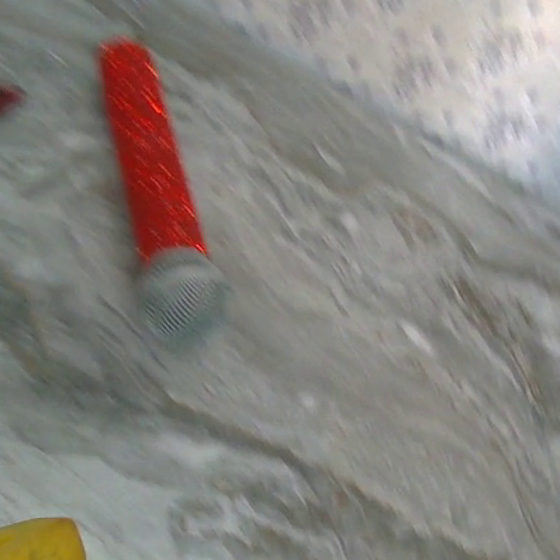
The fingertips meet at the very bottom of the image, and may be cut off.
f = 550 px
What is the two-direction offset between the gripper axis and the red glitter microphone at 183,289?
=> 9.1 centimeters left and 3.0 centimeters down
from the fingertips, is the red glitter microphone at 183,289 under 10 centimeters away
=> no
